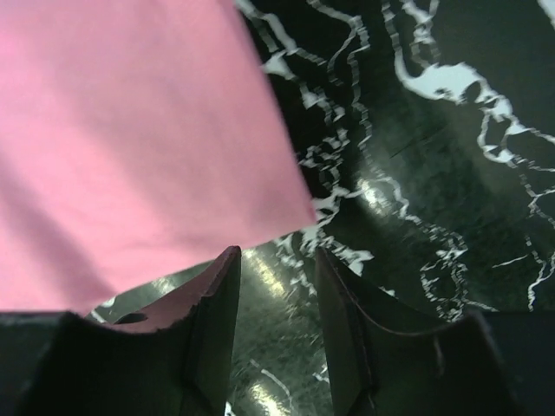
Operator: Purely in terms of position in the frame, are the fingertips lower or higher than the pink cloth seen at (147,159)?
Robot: lower
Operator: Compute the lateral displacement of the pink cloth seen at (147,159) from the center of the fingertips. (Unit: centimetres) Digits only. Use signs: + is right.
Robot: -6.2
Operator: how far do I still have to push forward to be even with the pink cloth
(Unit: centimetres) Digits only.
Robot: 4.3
